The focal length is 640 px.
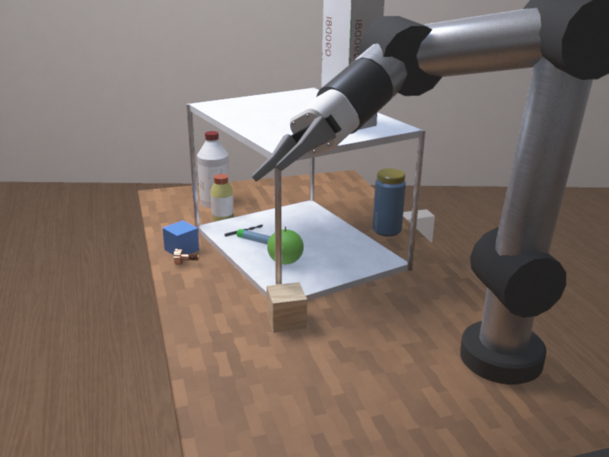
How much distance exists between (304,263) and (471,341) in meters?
0.368

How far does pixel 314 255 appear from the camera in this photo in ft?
3.987

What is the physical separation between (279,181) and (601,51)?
46.2cm

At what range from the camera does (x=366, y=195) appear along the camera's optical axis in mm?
1522

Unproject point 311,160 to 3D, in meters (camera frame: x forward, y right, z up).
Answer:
(1.413, 0.016, 0.151)

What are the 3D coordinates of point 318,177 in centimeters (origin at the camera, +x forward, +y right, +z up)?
(162.4, 3.6, 12.9)

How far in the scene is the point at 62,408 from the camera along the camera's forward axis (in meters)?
2.137

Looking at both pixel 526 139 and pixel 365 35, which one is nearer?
pixel 526 139

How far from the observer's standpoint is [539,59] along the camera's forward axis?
75.5cm

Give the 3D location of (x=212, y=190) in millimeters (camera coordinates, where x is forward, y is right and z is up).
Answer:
(1349, -194, 79)

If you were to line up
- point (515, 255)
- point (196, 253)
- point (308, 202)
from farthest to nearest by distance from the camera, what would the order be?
point (308, 202)
point (196, 253)
point (515, 255)

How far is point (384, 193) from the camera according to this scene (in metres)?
1.277

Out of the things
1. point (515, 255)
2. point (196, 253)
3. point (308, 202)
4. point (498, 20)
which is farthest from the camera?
point (308, 202)

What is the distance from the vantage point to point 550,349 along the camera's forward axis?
97.05 inches

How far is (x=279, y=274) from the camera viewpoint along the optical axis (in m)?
1.030

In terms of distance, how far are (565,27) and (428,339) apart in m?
0.501

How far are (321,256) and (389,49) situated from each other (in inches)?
19.59

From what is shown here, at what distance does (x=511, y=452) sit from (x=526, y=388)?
133 millimetres

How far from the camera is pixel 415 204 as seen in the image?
44.63 inches

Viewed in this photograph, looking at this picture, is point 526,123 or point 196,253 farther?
point 196,253

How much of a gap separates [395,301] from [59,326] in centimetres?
188.6

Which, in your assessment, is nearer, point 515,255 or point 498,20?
point 498,20

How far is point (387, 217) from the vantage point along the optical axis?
129.7cm
